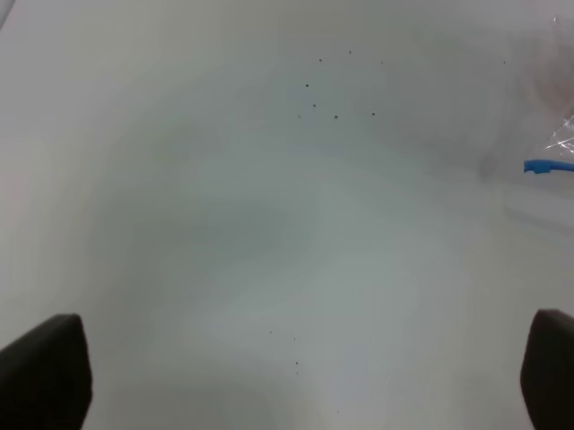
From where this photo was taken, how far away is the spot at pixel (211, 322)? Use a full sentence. Looking through the camera, the spot at pixel (211, 322) is about 38.4 centimeters away.
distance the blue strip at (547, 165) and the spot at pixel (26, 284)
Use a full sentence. distance from the blue strip at (547, 165) to the spot at pixel (26, 284) is roughly 41.9 centimeters
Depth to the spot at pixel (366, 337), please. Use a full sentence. The distance from the camera to the spot at pixel (366, 337) is 37.4 centimeters.
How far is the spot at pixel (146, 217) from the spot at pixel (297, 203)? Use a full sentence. A straight line from the spot at pixel (146, 217) to the spot at pixel (297, 203) would be 12.0 centimeters long.
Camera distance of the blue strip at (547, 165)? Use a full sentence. In this image, the depth of the blue strip at (547, 165) is roughly 45.4 centimeters.
